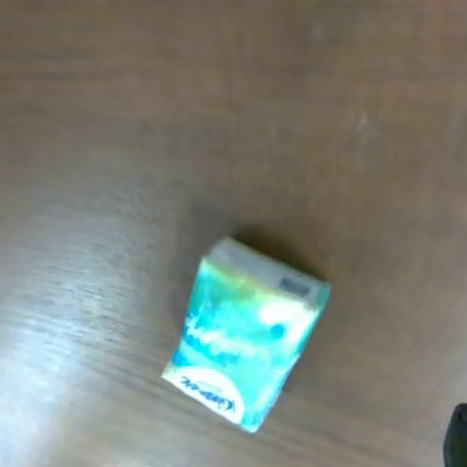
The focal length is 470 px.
What gripper opening do I need for the green packet?
~49 mm

Please tell me the depth of the green packet as seen from the camera.
~183 mm

